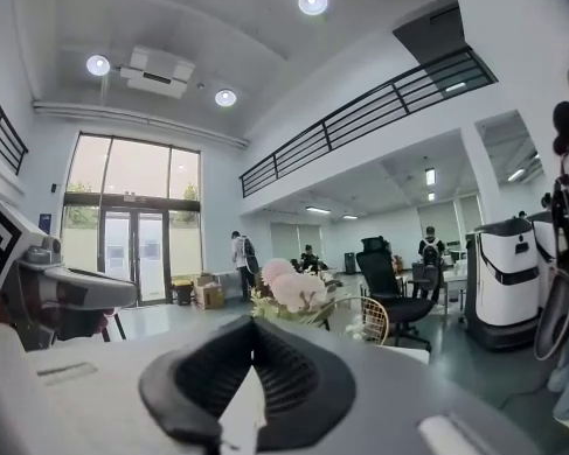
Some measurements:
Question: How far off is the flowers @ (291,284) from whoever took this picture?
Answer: 0.28m.

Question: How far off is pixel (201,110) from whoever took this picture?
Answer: 4.59m.

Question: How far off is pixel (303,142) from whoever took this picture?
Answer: 3.76m.

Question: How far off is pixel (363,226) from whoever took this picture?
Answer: 7.11m.

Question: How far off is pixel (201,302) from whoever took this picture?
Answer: 3.73m.

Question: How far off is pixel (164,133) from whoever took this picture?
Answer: 3.96m.

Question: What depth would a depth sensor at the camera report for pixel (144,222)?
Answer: 3.69m.

